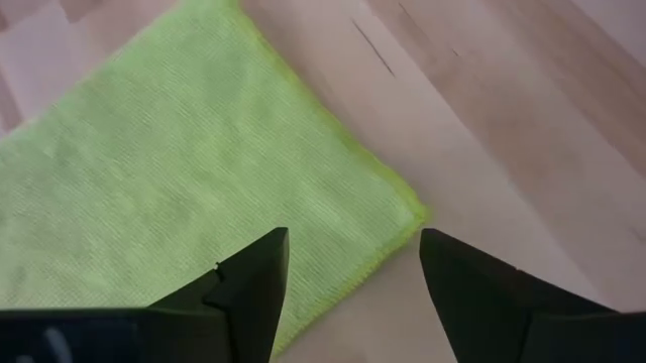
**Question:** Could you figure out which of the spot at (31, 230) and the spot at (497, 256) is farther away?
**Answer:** the spot at (31, 230)

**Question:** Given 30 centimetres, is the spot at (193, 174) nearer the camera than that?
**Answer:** yes

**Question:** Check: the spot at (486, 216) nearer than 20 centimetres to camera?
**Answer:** yes

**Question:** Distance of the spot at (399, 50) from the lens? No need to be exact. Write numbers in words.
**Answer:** fifteen centimetres

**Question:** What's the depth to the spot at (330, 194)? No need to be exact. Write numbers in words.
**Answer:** fourteen centimetres

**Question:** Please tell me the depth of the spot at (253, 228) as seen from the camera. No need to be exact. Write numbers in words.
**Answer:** fourteen centimetres

